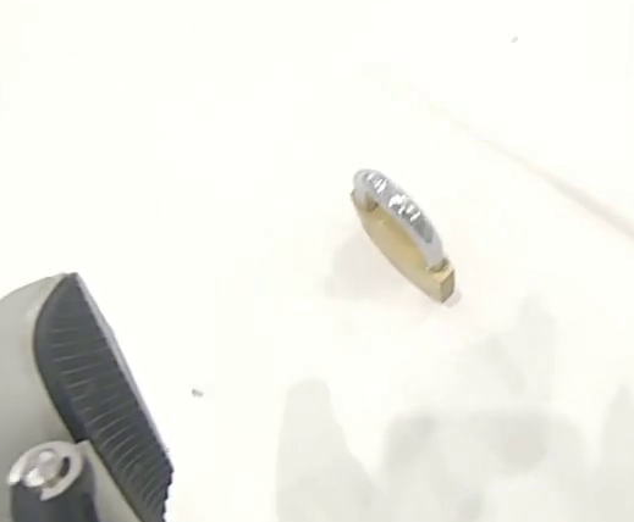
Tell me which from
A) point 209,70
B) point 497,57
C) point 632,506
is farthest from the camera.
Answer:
point 209,70

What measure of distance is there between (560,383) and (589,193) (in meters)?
0.074

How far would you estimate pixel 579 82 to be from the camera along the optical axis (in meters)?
0.226

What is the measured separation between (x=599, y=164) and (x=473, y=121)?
2.07 inches

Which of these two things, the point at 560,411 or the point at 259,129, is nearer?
the point at 560,411

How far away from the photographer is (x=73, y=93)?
27.7cm

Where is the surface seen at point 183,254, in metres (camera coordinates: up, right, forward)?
(0.002, -0.053, 0.244)

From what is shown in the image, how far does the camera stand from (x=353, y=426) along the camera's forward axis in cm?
21.0

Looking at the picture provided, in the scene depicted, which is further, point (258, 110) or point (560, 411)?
point (258, 110)

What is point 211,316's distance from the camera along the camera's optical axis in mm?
234

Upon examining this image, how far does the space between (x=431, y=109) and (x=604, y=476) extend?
0.155m

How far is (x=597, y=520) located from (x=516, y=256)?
0.324ft

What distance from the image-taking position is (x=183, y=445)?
0.730 feet

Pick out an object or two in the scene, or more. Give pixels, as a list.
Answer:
- small brass padlock (404,234)

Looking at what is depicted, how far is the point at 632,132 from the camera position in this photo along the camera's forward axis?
21.6cm

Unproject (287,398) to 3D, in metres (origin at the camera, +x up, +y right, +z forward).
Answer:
(-0.051, -0.011, 0.219)

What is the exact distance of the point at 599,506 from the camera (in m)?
0.184

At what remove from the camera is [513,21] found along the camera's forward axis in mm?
240
